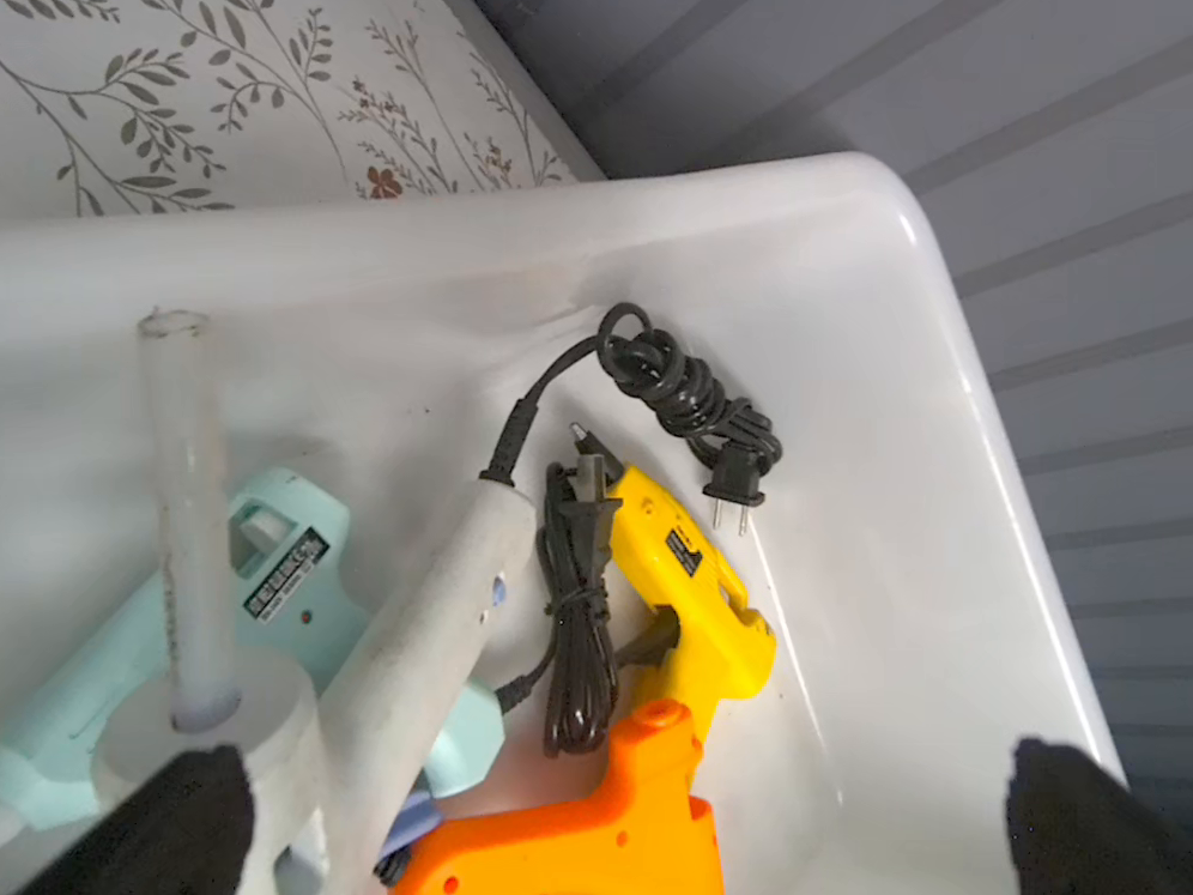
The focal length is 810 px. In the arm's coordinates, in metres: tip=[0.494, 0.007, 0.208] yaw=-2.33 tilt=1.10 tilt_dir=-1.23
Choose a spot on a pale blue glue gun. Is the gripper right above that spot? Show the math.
Pale blue glue gun: at (286, 519)
Spot straight below the gripper: (304, 770)
Gap right in the image ≈ 0.014 m (as if seen from straight overhead; perspective puts the point's pixel left of the landing spot)
Gap up in the image ≈ 0.061 m
Image right, in the arm's axes = (cos(yaw), sin(yaw)) = (cos(-2.33), sin(-2.33)) = (-0.688, -0.725)
Image up, in the arm's axes = (-sin(yaw), cos(yaw)) = (0.725, -0.688)
Move = gap right × image right + gap up × image up = 0.014 × (-0.688, -0.725) + 0.061 × (0.725, -0.688) = (0.035, -0.052) m
Goal = tip + move = (0.494, 0.007) + (0.035, -0.052) = (0.529, -0.045) m
Distance to move = √(0.035² + (-0.052)²) = 0.063 m
Lined up (within 0.02 m)? 0.063 ≥ 0.02, so no
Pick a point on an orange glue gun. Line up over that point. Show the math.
Orange glue gun: at (622, 858)
Spot straight below the gripper: (304, 770)
Gap right in the image ≈ 0.134 m
Gap up in the image ≈ -0.027 m
Image right, in the arm's axes = (cos(yaw), sin(yaw)) = (cos(-2.33), sin(-2.33)) = (-0.688, -0.725)
Image up, in the arm's axes = (-sin(yaw), cos(yaw)) = (0.725, -0.688)
Move = gap right × image right + gap up × image up = 0.134 × (-0.688, -0.725) + (-0.027) × (0.725, -0.688) = (-0.112, -0.079) m
Goal = tip + move = (0.494, 0.007) + (-0.112, -0.079) = (0.382, -0.072) m
Distance to move = √((-0.112)² + (-0.079)²) = 0.137 m
Lined up before the move (within 0.02 m)? 0.137 ≥ 0.02, so no
